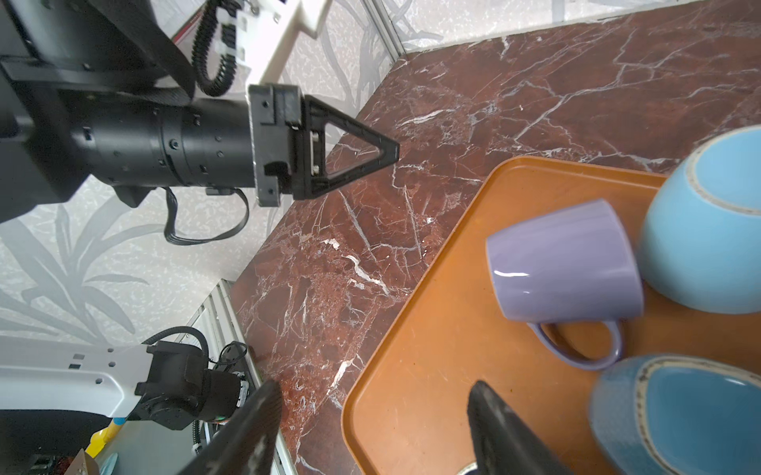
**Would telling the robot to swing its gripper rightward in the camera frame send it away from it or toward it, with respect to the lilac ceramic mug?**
toward it

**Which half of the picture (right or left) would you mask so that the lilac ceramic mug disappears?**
right

